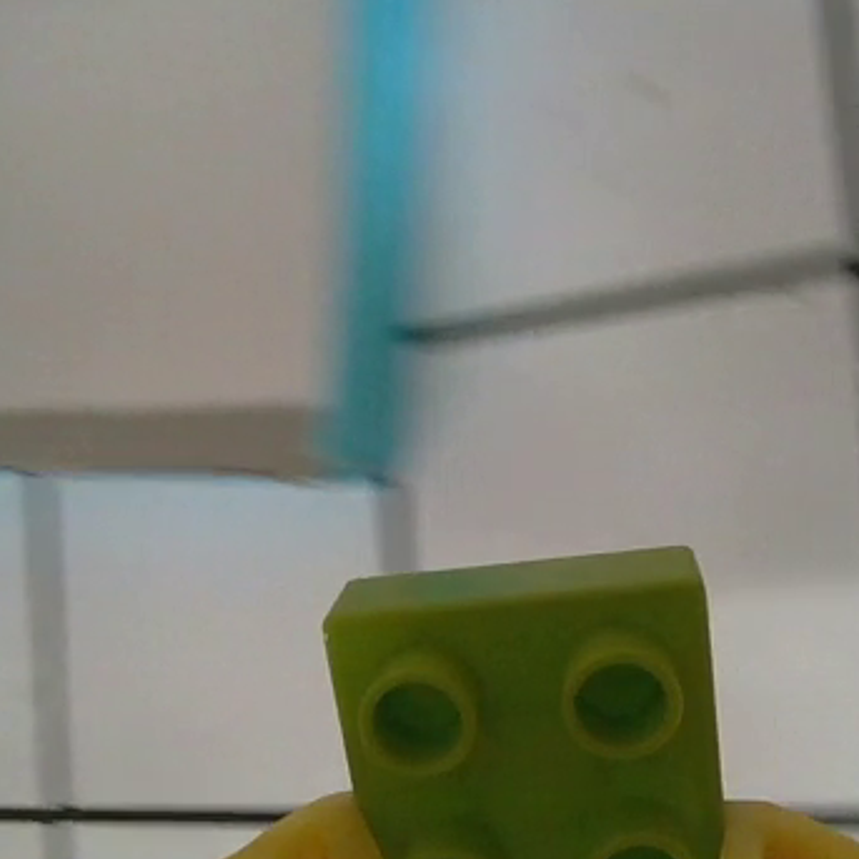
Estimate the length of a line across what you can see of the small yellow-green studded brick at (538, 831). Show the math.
Actual span: about 2.8 cm
Endpoints: (378, 847), (720, 815)
Span in the image = sqrt((720 - 378)^2 + (847 - 815)^2) = 343 px
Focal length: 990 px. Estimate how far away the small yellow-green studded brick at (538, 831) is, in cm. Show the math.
Distance = focal length * actual span / span in the image = 990 * 2.8 / 343 = 8.1 cm
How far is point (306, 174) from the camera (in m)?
0.222
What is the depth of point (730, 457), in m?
0.185
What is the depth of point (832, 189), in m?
0.180
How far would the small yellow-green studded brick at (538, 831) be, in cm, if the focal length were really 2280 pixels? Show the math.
Distance = focal length * actual span / span in the image = 2280 * 2.8 / 343 = 18.6 cm
